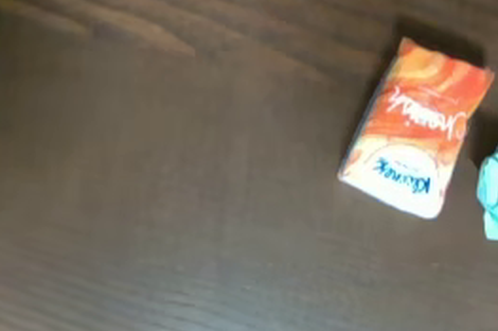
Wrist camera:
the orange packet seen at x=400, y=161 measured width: 0.05 metres
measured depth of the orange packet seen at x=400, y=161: 0.29 metres
